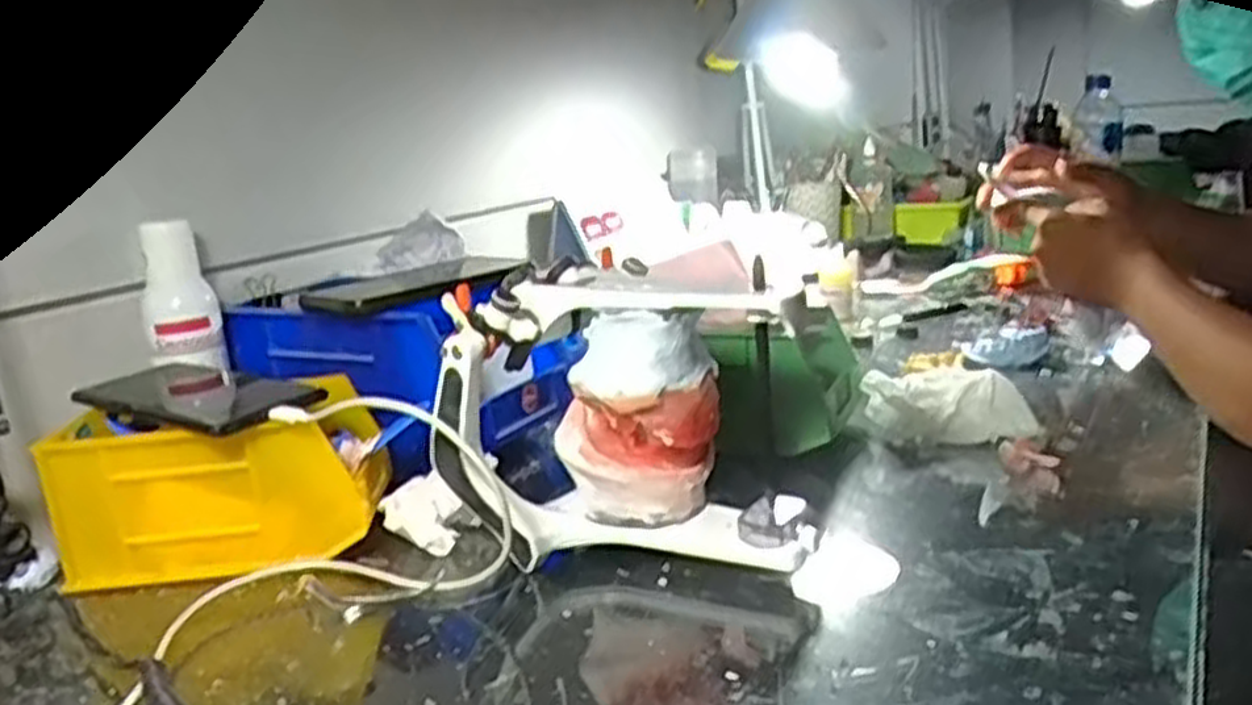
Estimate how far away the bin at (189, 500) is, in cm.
58.3
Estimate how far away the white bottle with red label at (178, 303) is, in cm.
67.6
